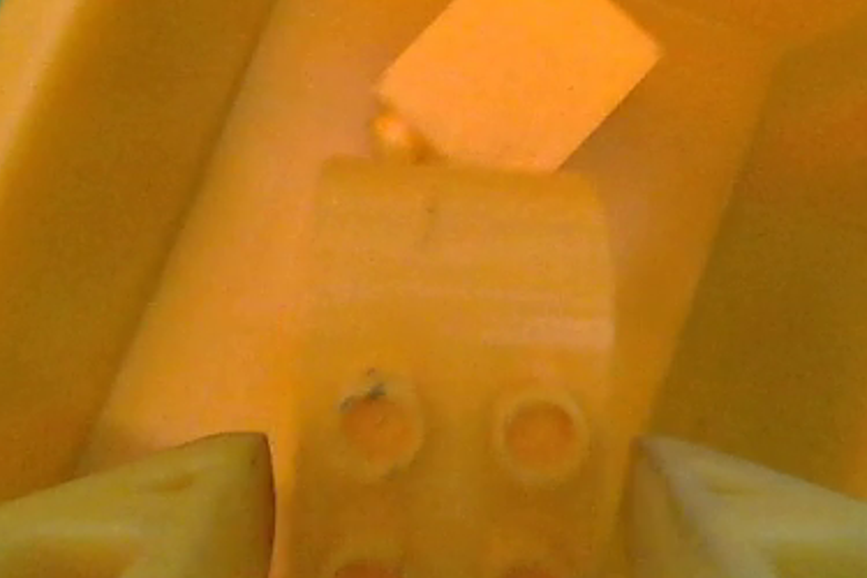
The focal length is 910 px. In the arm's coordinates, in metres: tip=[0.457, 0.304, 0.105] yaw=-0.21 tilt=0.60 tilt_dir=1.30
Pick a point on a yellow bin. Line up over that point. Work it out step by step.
Yellow bin: pixel (54, 63)
Where the gripper would land: (452, 479)
Error right in the picture ~ -0.045 m
Error up in the picture ~ 0.045 m
Picture right, in the arm's axes = (cos(yaw), sin(yaw)) = (cos(-0.21), sin(-0.21)) = (0.978, -0.208)
Picture up, in the arm's axes = (-sin(yaw), cos(yaw)) = (0.208, 0.978)
Move = error right * picture right + error up * picture up = -0.045 * (0.978, -0.208) + 0.045 * (0.208, 0.978) = (-0.035, 0.053) m
New position = tip + move = (0.457, 0.304) + (-0.035, 0.053) = (0.422, 0.357) m
Length of the move = sqrt((-0.035)**2 + 0.053**2) = 0.064 m
Lined up before the move (within 0.02 m)? 0.064 >= 0.02, so no
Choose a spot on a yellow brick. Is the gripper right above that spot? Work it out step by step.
Yellow brick: pixel (456, 341)
Where the gripper would land: (452, 479)
Error right in the picture ~ -0.001 m
Error up in the picture ~ 0.015 m
Picture right, in the arm's axes = (cos(yaw), sin(yaw)) = (cos(-0.21), sin(-0.21)) = (0.978, -0.208)
Picture up, in the arm's axes = (-sin(yaw), cos(yaw)) = (0.208, 0.978)
Move = error right * picture right + error up * picture up = -0.001 * (0.978, -0.208) + 0.015 * (0.208, 0.978) = (0.002, 0.015) m
New position = tip + move = (0.457, 0.304) + (0.002, 0.015) = (0.459, 0.319) m
Length of the move = sqrt(0.002**2 + 0.015**2) = 0.015 m
Lined up (within 0.02 m)? 0.015 < 0.02, so yes
